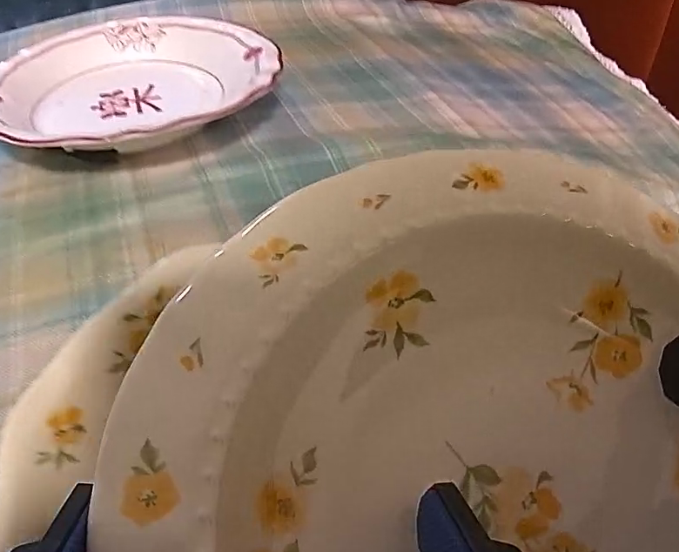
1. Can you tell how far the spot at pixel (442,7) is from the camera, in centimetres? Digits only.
49.2
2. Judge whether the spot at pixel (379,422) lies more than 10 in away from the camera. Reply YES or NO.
NO
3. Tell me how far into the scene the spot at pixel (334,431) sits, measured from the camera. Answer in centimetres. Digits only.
12.1
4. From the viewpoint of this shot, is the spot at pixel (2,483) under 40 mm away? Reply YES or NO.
NO
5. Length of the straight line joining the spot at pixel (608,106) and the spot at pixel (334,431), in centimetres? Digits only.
40.6
